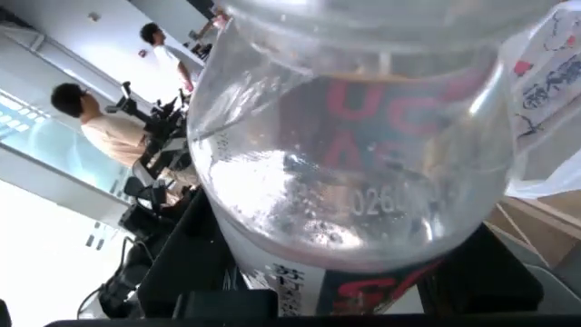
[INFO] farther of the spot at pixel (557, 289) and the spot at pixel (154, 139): spot at pixel (154, 139)
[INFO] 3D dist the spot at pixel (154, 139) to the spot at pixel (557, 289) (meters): 2.1
